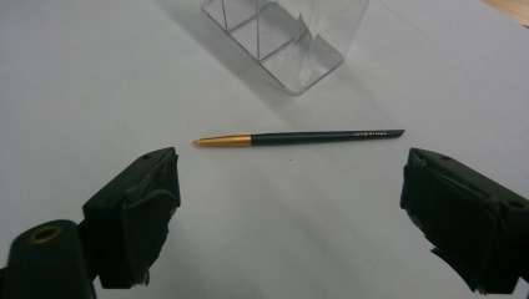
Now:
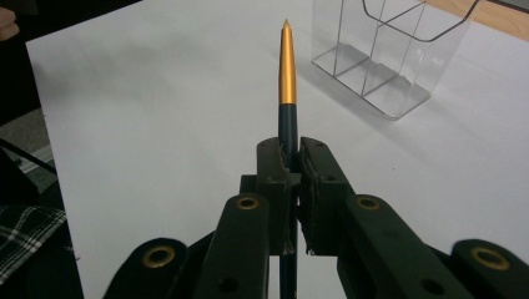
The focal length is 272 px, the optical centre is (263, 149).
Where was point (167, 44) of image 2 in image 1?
out of view
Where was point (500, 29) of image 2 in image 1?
out of view
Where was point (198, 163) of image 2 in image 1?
[30, 166]
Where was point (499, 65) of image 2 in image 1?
[425, 20]
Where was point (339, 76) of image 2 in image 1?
[234, 31]
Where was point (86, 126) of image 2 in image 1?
out of view
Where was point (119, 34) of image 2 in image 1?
out of view
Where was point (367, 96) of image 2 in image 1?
[265, 61]
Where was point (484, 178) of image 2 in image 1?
[388, 172]
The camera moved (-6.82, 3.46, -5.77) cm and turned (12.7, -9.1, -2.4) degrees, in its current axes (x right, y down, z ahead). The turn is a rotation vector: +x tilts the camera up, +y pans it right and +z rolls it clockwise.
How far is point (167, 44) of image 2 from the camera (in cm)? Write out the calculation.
Same point in image 1: out of view, so can't triangulate
Depth: about 38.4 cm
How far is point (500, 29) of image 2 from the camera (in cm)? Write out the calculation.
Same point in image 1: out of view, so can't triangulate
Depth: about 35.7 cm
